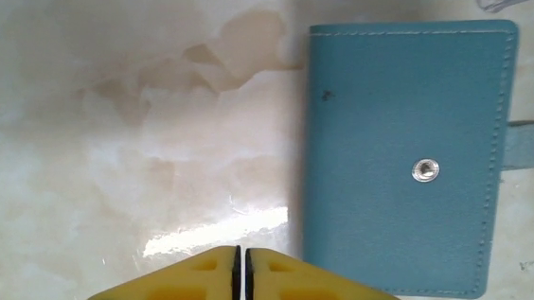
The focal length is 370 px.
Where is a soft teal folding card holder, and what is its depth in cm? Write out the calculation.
Pixel: (403, 93)
Endpoints: (403, 293), (414, 22)
Span in pixels = √((414 - 403)² + (293 - 22)²) = 271 px
Physical span ≈ 10.3 cm
Depth = focal length · physical span / span in pixels = 370 · 10.3 / 271 = 14.1 cm
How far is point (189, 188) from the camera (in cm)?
15.4
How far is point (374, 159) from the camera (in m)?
0.137
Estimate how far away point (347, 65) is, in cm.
12.9
